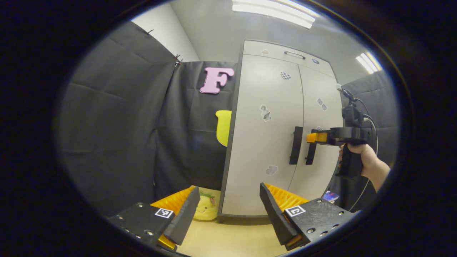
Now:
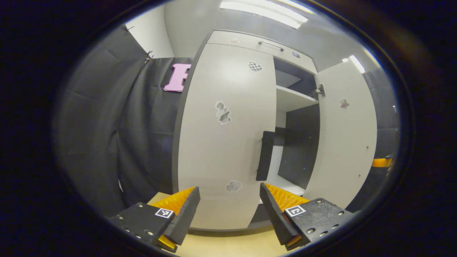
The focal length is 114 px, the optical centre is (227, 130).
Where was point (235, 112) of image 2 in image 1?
[274, 112]
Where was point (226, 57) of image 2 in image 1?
[262, 68]
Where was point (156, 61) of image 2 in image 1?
[186, 64]
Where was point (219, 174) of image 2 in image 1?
[262, 160]
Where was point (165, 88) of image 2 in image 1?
[201, 90]
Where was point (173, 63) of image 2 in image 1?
[204, 67]
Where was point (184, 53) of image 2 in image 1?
[209, 56]
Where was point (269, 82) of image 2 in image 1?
[297, 88]
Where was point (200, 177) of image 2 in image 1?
[248, 165]
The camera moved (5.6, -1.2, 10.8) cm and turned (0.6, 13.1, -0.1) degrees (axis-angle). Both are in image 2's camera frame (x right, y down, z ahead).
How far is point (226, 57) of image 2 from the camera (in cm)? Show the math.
Match in image 1: (262, 68)
Lens distortion: too large to triangulate
Depth by eye: about 30.9 cm
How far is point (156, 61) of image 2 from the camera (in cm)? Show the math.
Match in image 1: (186, 64)
Lens distortion: too large to triangulate
Depth by eye: about 72.1 cm
